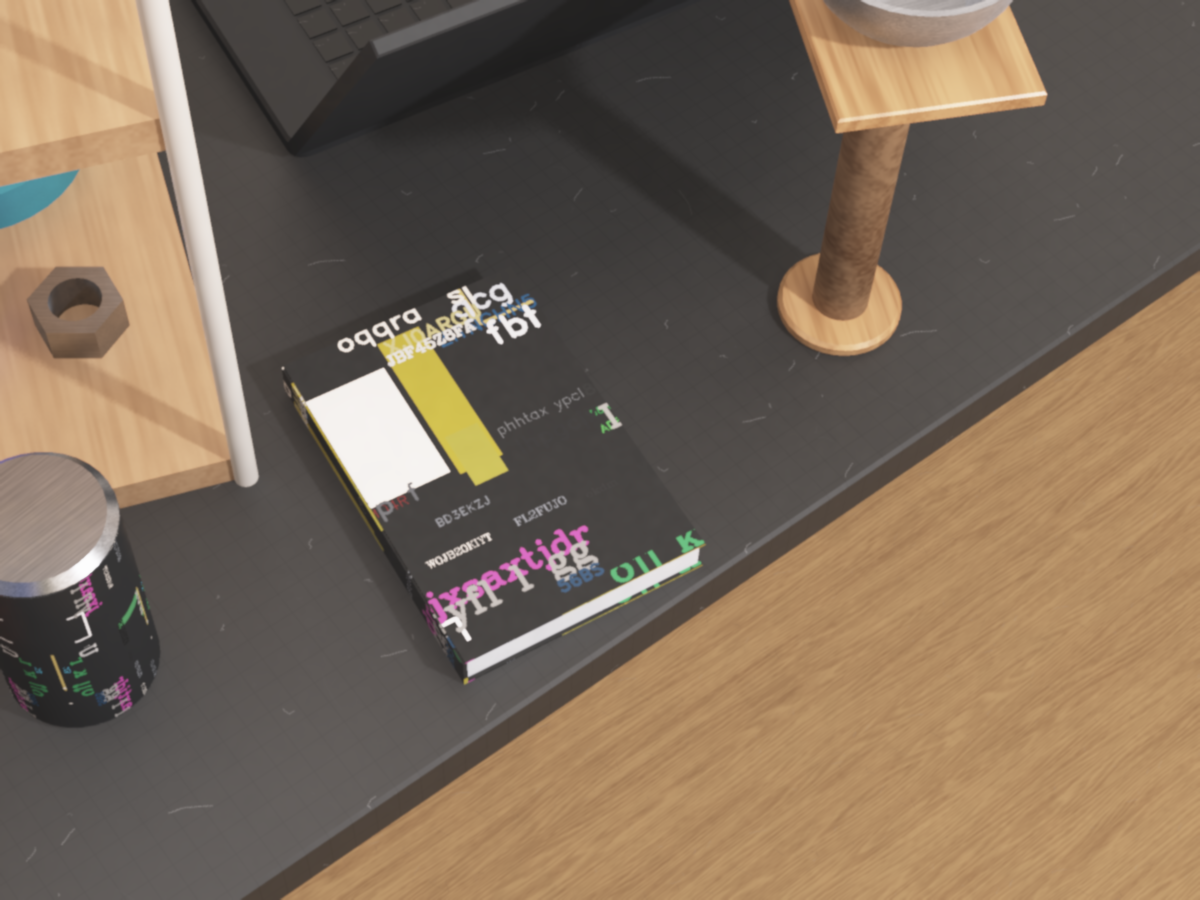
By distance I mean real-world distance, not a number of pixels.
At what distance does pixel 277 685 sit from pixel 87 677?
8.8 cm

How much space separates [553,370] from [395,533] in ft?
0.373

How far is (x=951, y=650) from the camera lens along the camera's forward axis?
1939mm

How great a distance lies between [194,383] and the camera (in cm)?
98.0

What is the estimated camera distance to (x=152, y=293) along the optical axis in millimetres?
1008

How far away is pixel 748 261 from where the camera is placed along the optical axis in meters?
1.053

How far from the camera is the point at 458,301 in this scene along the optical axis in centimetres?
100.9

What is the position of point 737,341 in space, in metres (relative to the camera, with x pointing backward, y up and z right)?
(-1.026, 0.053, 0.067)

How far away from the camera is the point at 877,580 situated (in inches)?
77.84

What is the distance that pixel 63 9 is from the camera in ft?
2.610

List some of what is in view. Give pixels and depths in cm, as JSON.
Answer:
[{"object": "book", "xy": [491, 472], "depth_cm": 95.7}]

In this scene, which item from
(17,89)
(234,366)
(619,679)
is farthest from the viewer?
(619,679)

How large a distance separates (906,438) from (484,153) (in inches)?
10.49

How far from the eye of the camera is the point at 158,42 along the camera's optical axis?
730 mm

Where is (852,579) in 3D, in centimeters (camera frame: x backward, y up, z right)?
(-197.7, -12.1, 23.6)

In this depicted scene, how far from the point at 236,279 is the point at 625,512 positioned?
0.237m

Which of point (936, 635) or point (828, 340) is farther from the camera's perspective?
point (936, 635)

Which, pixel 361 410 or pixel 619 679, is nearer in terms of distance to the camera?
pixel 361 410
